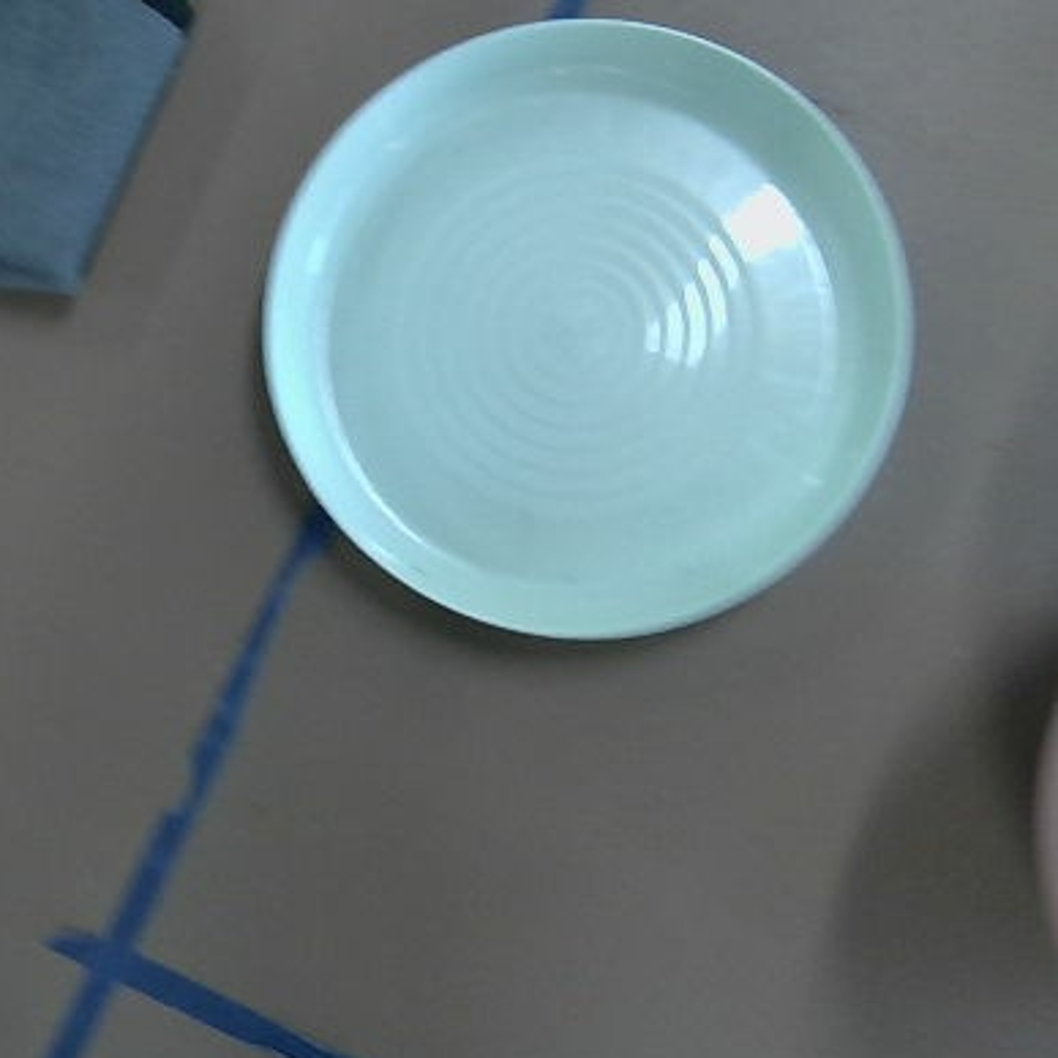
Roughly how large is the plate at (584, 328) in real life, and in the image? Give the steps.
Actual size ~ 19.2 cm
Edge pixels: (265, 328), (909, 328)
Size in the image = 909 - 265 = 644 px
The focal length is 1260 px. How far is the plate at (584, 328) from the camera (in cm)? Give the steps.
Depth = focal length * actual size / size in the image = 1260 * 19.2 / 644 = 37.6 cm
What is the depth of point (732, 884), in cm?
36.5
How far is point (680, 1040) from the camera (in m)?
0.360
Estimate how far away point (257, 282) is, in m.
0.397
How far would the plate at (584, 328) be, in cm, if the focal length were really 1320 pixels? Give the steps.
Depth = focal length * actual size / size in the image = 1320 * 19.2 / 644 = 39.4 cm
